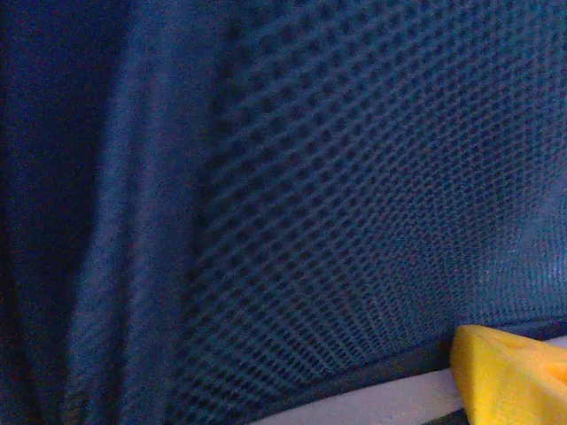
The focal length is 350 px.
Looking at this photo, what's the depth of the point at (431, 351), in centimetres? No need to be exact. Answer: around 9cm
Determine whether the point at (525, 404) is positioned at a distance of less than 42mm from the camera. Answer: no
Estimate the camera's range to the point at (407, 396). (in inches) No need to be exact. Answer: around 3in
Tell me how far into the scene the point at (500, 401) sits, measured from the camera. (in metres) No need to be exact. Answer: around 0.07m
